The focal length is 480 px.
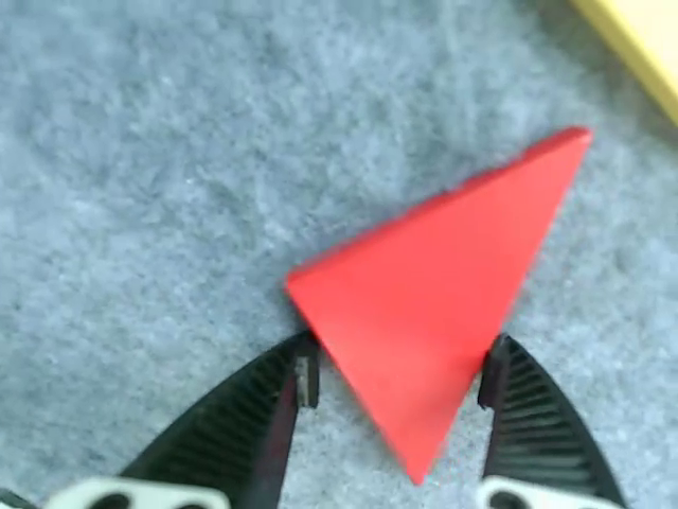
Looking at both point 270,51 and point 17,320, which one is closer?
point 270,51

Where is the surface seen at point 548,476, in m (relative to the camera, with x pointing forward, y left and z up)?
(0.079, -0.033, -0.037)

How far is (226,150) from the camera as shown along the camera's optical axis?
9.8 cm

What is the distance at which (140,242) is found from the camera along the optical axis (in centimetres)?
10.5

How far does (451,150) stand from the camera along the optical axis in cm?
9.8

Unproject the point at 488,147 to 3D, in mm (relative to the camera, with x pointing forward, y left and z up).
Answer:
(98, -28, 22)

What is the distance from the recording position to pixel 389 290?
3.95 inches

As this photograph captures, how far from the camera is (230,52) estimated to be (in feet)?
0.299

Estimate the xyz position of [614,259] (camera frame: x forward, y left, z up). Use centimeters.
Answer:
(10.8, -6.0, -0.1)

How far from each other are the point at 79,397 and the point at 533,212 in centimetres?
11.5

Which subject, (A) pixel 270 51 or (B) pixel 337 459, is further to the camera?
(B) pixel 337 459

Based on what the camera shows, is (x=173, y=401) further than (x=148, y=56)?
Yes

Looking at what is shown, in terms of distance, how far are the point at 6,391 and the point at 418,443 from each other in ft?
0.337

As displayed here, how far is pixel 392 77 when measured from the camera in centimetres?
9.3

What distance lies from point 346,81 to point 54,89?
0.186 ft

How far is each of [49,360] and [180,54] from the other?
79mm

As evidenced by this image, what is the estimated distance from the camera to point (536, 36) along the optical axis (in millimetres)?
91

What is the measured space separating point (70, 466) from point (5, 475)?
0.020 meters

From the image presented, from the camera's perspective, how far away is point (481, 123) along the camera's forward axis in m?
0.097

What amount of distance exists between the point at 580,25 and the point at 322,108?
0.168 feet

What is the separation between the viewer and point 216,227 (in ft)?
0.340
